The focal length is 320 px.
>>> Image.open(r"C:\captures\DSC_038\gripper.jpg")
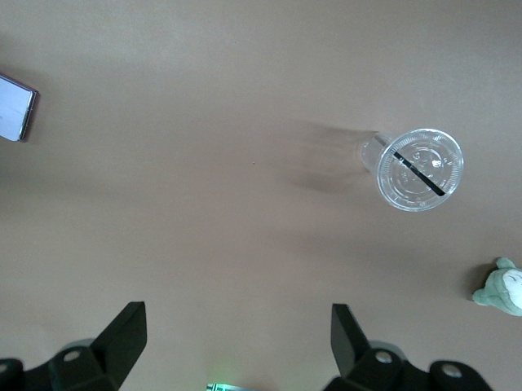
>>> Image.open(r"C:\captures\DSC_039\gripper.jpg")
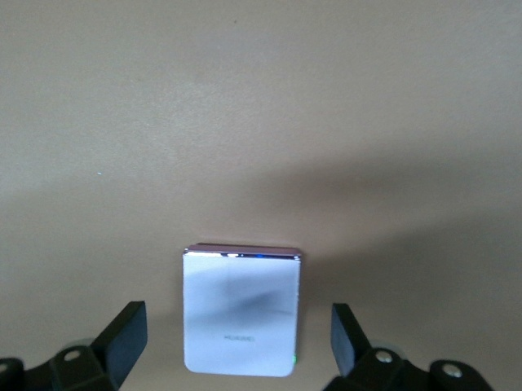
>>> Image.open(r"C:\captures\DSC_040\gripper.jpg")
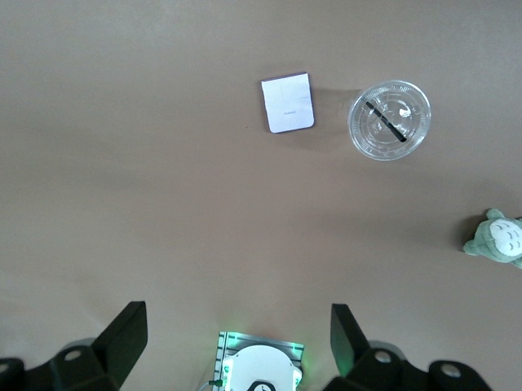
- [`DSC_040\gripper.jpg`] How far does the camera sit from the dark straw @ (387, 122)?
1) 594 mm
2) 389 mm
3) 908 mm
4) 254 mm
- 2
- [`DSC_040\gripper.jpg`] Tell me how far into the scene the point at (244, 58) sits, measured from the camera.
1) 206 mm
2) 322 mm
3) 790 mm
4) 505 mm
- 4
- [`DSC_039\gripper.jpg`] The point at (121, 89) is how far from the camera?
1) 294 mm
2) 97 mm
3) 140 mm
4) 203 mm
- 4
